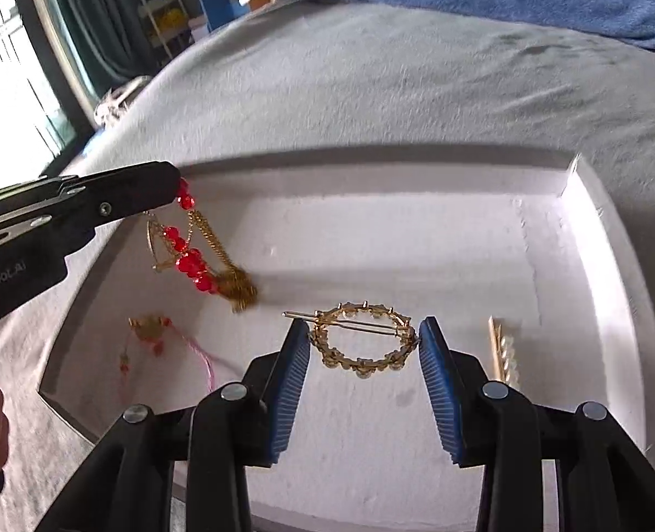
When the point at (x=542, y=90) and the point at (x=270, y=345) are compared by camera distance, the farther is the point at (x=542, y=90).
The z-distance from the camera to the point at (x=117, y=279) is 19.9 centimetres.
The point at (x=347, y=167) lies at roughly 19.7 centimetres from the camera.
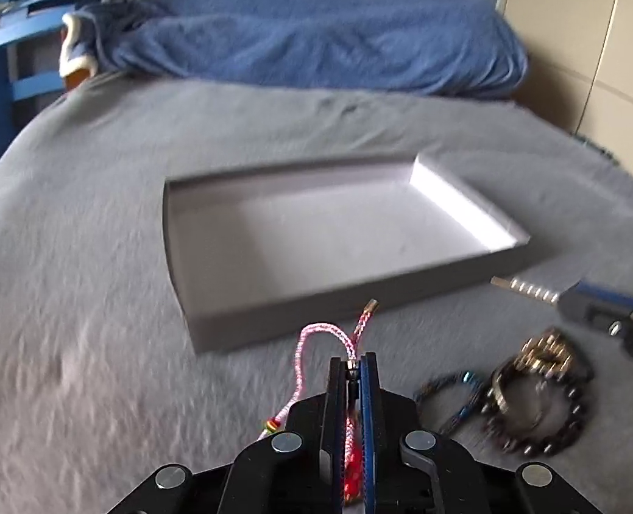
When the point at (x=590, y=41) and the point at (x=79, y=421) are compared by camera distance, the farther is the point at (x=590, y=41).
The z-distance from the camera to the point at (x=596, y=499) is 13.8 centimetres.
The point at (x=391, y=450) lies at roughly 7.5 centimetres from the camera.
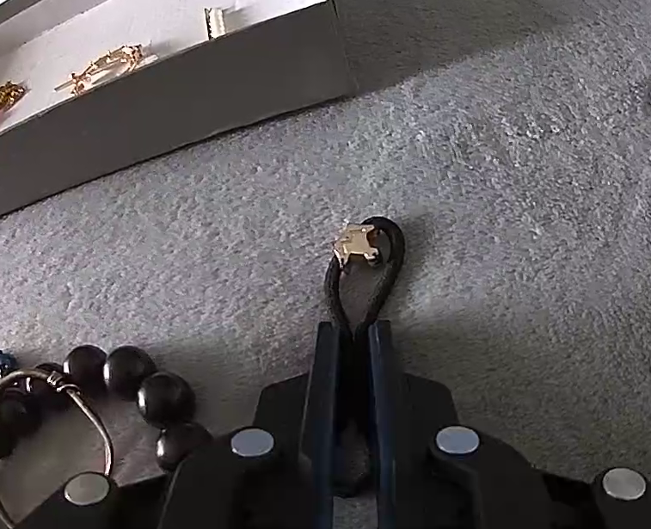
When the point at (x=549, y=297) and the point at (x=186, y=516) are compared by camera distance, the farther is the point at (x=549, y=297).
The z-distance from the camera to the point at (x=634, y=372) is 9.8 centimetres.
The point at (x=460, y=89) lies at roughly 16.0 centimetres from the camera.
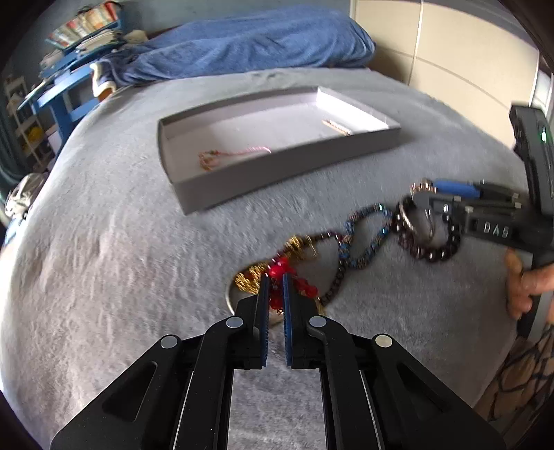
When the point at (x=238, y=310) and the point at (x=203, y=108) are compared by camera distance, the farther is the point at (x=203, y=108).
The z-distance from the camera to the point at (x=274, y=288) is 11.9 centimetres.
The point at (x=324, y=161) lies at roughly 20.7 centimetres from the camera.
